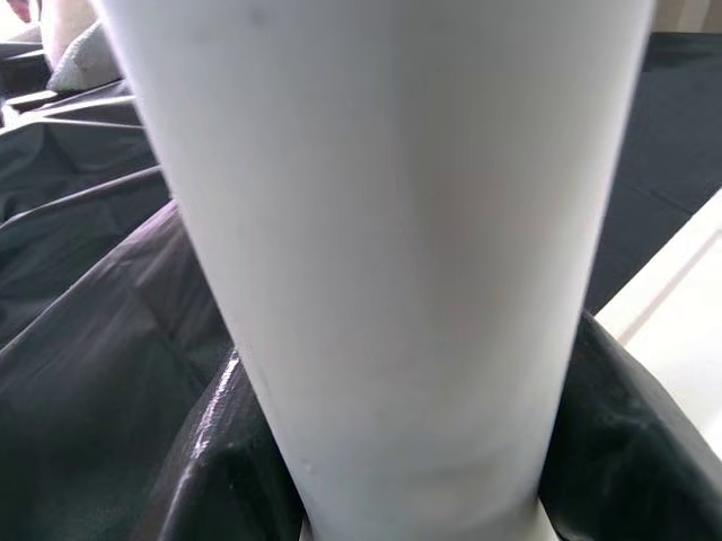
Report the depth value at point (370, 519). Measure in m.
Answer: ~0.059 m.
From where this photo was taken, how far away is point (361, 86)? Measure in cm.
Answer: ~4.0 cm.
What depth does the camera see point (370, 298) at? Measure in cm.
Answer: ~5.0 cm.
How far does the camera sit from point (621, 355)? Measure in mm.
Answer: ~63 mm.
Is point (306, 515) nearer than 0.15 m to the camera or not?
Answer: Yes.
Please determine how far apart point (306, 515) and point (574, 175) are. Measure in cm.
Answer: ~5.8 cm.
